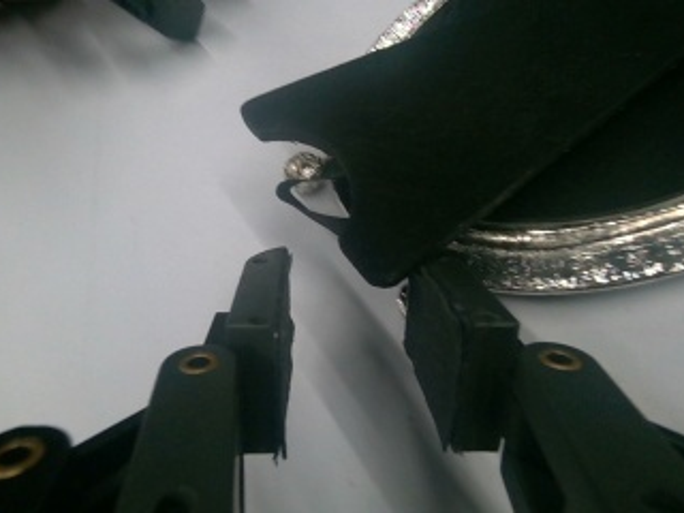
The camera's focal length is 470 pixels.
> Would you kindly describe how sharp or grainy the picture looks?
Somewhat soft and grainy.
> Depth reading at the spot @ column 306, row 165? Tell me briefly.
I'd say 12.2 centimeters.
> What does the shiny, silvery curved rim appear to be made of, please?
Metal, or a metallic-looking material.
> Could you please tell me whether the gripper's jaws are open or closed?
The gripper's jaws are open.
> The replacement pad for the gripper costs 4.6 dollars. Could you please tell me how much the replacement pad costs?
4.6 dollars.
